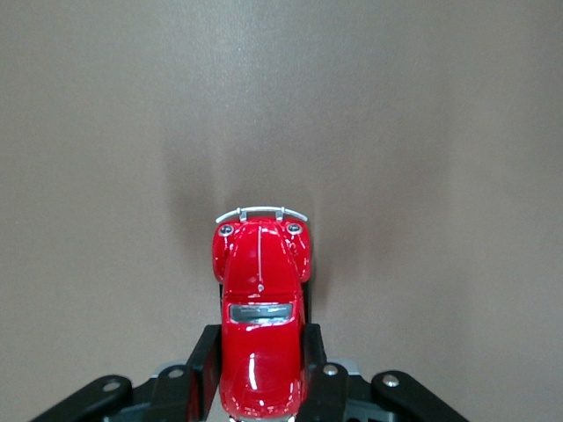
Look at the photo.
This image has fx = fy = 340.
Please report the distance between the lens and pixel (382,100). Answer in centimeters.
About 16.2 cm
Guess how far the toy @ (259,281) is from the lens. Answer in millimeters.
About 141 mm
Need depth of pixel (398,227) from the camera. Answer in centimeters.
About 16.9 cm
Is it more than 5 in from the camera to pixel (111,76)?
Yep
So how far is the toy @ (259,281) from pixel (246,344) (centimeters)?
About 2.5 cm
